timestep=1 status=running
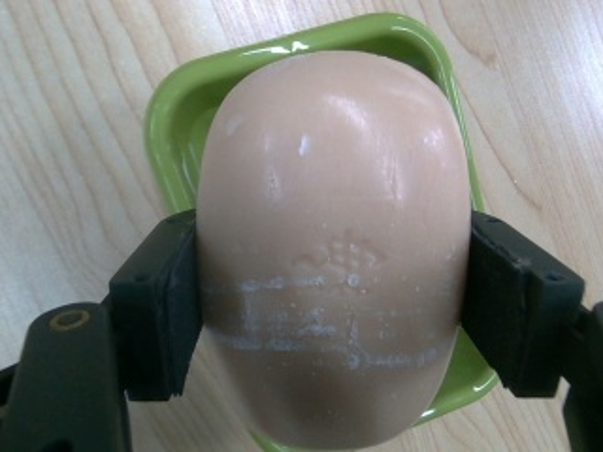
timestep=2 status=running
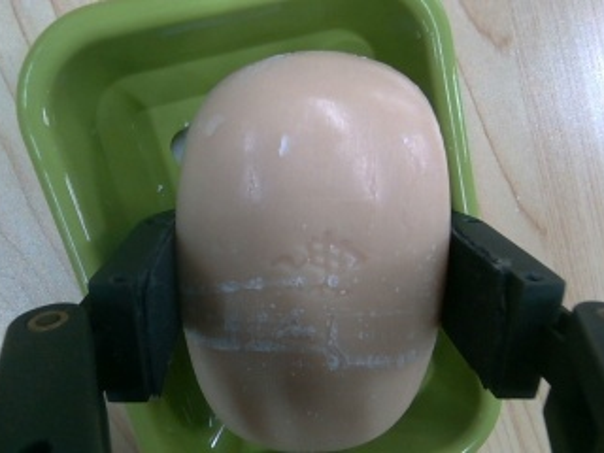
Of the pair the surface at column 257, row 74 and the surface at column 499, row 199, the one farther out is the surface at column 499, row 199.
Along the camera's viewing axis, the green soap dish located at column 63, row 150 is 78 mm out.
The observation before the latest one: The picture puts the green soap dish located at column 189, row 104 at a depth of 116 mm.
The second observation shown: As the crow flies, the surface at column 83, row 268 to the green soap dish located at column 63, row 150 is 25 mm.
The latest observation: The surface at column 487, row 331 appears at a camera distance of 76 mm.
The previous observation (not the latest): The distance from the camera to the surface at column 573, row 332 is 68 mm.
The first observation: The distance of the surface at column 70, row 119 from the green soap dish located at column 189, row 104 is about 52 mm.
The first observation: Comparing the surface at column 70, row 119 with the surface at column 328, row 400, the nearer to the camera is the surface at column 328, row 400.
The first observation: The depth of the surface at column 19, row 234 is 140 mm.
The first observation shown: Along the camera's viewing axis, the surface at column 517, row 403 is 176 mm out.
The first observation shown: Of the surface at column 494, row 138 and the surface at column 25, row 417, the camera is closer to the surface at column 25, row 417.
